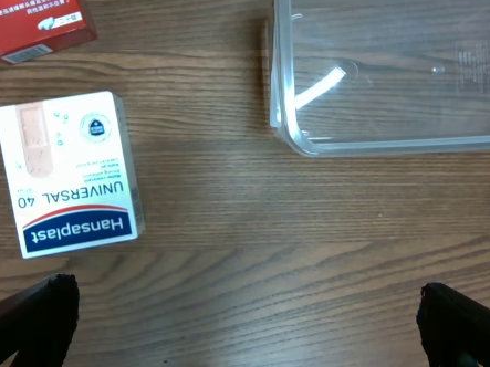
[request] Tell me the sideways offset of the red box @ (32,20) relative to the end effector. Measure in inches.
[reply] Looks like 5.9in to the left.
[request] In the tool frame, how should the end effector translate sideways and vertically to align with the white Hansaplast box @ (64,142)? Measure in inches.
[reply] It's 5.0in to the left and 0.8in down.
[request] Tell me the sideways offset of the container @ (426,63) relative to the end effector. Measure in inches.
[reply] Looks like 6.2in to the right.
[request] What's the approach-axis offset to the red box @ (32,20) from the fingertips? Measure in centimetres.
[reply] The red box @ (32,20) is 19.9cm ahead.
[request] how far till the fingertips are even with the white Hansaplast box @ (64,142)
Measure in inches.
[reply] 6.3in along the approach axis.
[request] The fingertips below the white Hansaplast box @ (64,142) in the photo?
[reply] Yes.
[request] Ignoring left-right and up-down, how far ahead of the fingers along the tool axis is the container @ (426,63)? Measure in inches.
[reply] 9.8in more.
